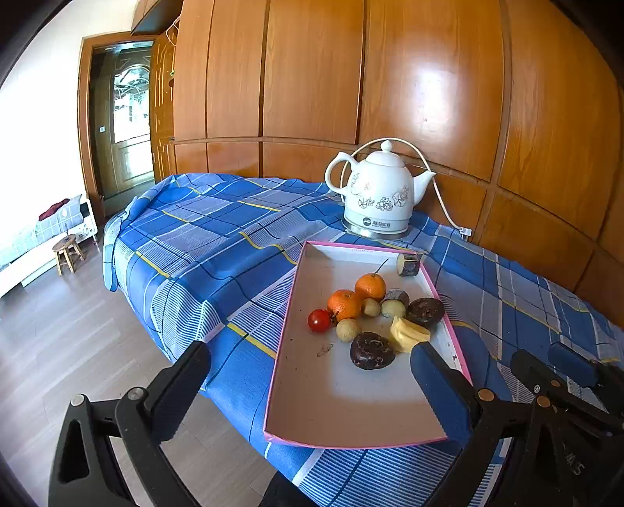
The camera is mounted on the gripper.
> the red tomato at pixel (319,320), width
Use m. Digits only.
0.027
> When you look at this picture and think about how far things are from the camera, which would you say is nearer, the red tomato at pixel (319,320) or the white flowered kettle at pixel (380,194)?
red tomato
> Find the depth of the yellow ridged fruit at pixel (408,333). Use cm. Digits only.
22.7
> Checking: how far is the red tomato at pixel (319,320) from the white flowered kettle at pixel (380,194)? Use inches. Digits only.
11.3
